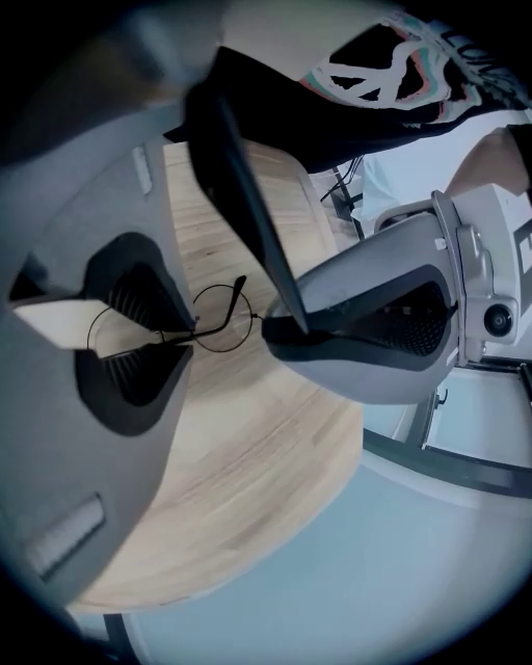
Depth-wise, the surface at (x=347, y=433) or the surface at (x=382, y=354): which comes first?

The surface at (x=382, y=354).

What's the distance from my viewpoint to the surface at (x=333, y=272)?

61 mm.

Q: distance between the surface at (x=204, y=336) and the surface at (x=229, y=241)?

85 mm.

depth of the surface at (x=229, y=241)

124 mm.

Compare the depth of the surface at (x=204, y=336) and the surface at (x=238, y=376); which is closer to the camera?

The surface at (x=204, y=336).

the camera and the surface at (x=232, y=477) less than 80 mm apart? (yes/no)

No.

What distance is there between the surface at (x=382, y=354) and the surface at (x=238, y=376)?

117 mm.

